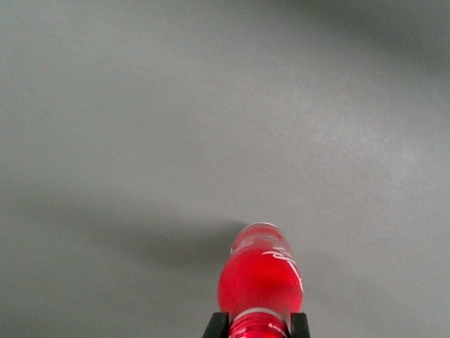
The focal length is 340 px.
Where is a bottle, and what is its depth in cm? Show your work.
Position in the image: (259, 288)
Edges: (227, 311), (301, 304)
Span in pixels = √((301 − 227)² + (311 − 304)²) = 74 px
Real span ≈ 3.7 cm
Distance = focal length × real span ÷ span in pixels = 340 × 3.7 ÷ 74 = 17.0 cm
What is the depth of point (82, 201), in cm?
34.7
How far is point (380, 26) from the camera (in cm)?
33.9
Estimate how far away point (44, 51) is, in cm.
32.3
